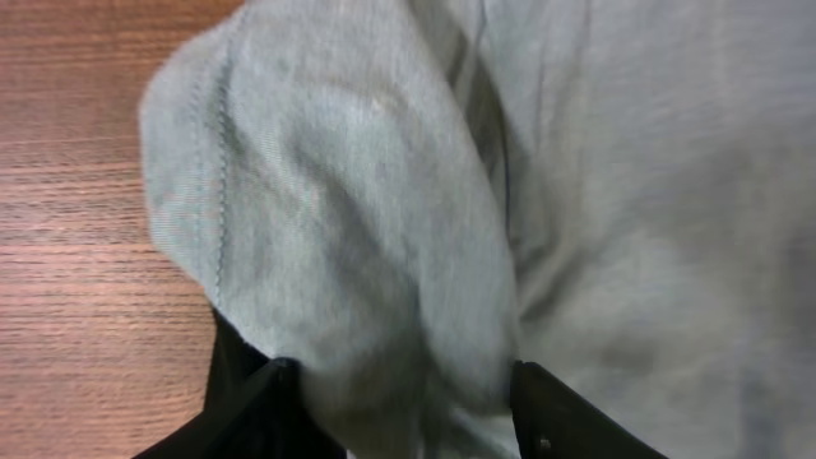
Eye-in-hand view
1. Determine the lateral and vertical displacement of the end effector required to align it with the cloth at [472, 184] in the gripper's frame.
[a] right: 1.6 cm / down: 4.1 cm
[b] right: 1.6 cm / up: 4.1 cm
b
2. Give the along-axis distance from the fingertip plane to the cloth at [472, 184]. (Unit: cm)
1.9 cm
